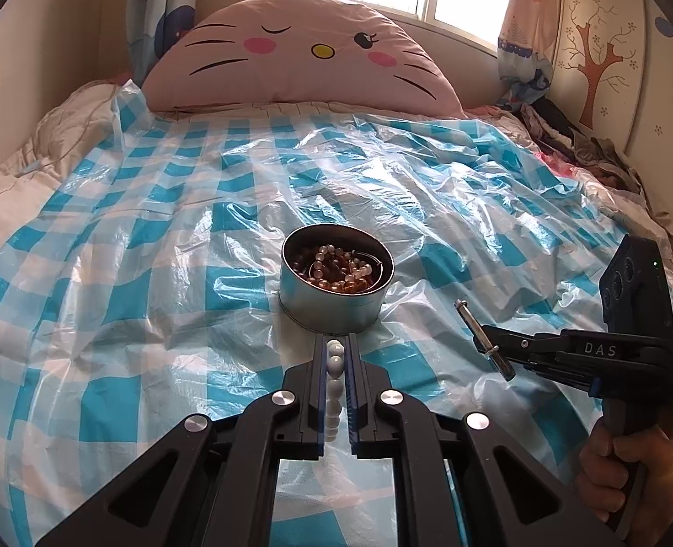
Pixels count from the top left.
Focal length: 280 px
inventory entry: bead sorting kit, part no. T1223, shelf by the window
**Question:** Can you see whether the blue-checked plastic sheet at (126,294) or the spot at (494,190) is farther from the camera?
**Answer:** The spot at (494,190)

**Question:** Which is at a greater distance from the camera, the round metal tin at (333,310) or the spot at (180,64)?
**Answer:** The spot at (180,64)

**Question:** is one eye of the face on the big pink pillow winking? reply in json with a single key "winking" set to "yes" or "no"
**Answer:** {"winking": "yes"}

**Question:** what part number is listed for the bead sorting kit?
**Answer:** part no. T1223

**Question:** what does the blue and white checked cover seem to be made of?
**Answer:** it looks like thin, shiny plastic.

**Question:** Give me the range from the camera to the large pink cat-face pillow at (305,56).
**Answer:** 673 mm

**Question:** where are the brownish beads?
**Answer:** they're inside the round open container.

